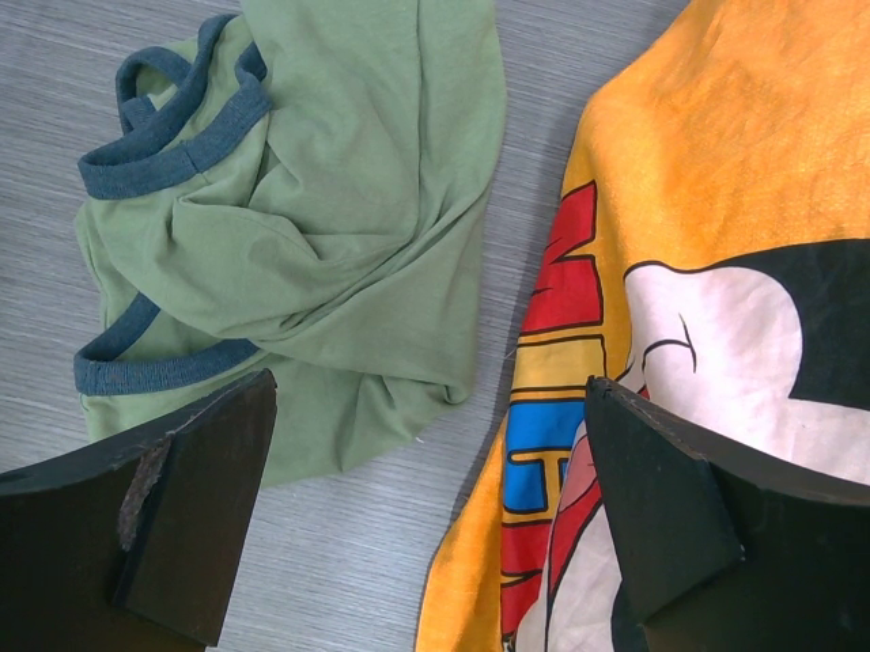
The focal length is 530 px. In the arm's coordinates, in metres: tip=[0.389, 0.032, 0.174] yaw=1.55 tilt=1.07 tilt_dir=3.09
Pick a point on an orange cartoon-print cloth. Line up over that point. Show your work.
Orange cartoon-print cloth: at (704, 270)
Spot straight below the gripper: (414, 408)
Offset right in the image ≈ 0.111 m
Offset up in the image ≈ 0.051 m
Image right, in the arm's axes = (cos(yaw), sin(yaw)) = (cos(1.55), sin(1.55)) = (0.021, 1.000)
Image up, in the arm's axes = (-sin(yaw), cos(yaw)) = (-1.000, 0.021)
Move = offset right · image right + offset up · image up = 0.111 · (0.021, 1.000) + 0.051 · (-1.000, 0.021) = (-0.049, 0.112) m
Target = tip + move = (0.389, 0.032) + (-0.049, 0.112) = (0.340, 0.144) m
Length of the move = √((-0.049)² + 0.112²) = 0.122 m
Lined up already (within 0.02 m)? 0.122 ≥ 0.02, so no
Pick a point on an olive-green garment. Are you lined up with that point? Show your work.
Olive-green garment: at (279, 218)
Spot straight below the gripper: (414, 408)
Offset right in the image ≈ -0.068 m
Offset up in the image ≈ 0.089 m
Image right, in the arm's axes = (cos(yaw), sin(yaw)) = (cos(1.55), sin(1.55)) = (0.021, 1.000)
Image up, in the arm's axes = (-sin(yaw), cos(yaw)) = (-1.000, 0.021)
Move = offset right · image right + offset up · image up = -0.068 · (0.021, 1.000) + 0.089 · (-1.000, 0.021) = (-0.090, -0.066) m
Target = tip + move = (0.389, 0.032) + (-0.090, -0.066) = (0.299, -0.034) m
Length of the move = √((-0.090)² + (-0.066)²) = 0.112 m
Lined up (within 0.02 m)? 0.112 ≥ 0.02, so no
